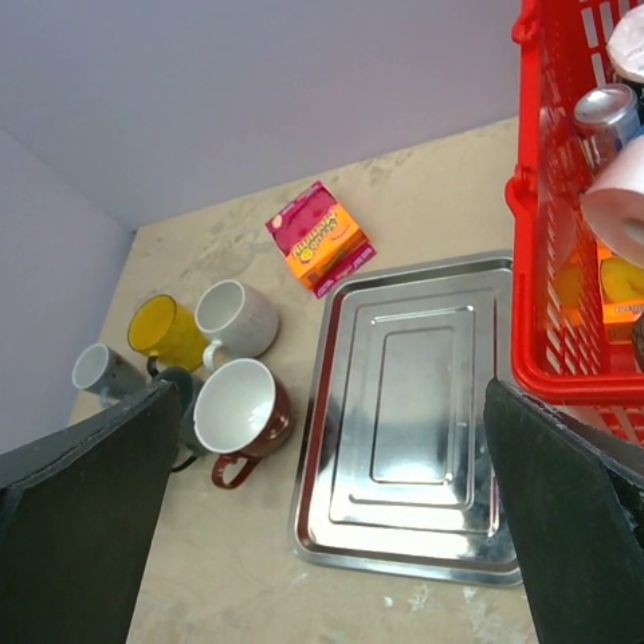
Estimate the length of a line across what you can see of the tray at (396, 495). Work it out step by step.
True size ≈ 34.5 cm
Edge pixels: (398, 270), (407, 575)
Apparent size = sqrt((407 - 398)^2 + (575 - 270)^2) = 305 px
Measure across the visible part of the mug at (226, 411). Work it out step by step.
True size ≈ 11.1 cm
Edge pixels: (203, 387), (267, 453)
Apparent size = sqrt((267 - 203)^2 + (453 - 387)^2) = 92 px
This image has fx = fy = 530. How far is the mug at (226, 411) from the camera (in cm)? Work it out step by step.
Depth = focal length * true size / apparent size = 530 * 11.1 / 92 = 63.9 cm
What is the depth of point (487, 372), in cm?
54.8
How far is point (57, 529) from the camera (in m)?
0.085
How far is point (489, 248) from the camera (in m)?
0.618
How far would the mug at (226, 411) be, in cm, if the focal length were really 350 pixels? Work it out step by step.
Depth = focal length * true size / apparent size = 350 * 11.1 / 92 = 42.2 cm
